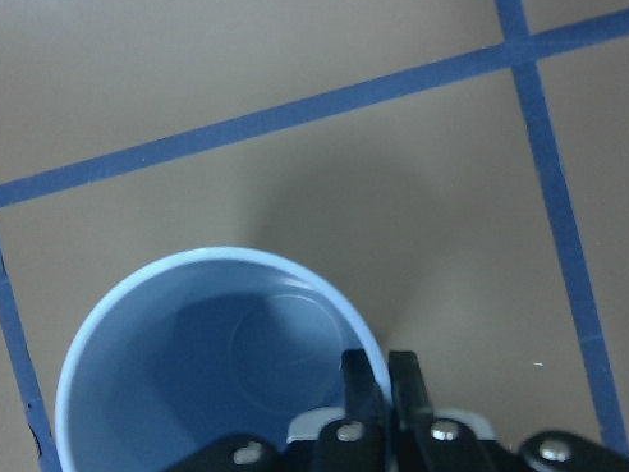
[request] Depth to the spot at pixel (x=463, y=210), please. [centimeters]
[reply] 23.7
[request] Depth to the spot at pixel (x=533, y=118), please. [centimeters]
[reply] 23.1
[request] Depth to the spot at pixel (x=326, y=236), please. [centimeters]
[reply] 24.7
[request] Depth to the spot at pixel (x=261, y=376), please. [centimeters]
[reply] 24.0
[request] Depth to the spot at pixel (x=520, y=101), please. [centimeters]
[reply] 23.2
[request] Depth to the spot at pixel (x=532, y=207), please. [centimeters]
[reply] 23.3
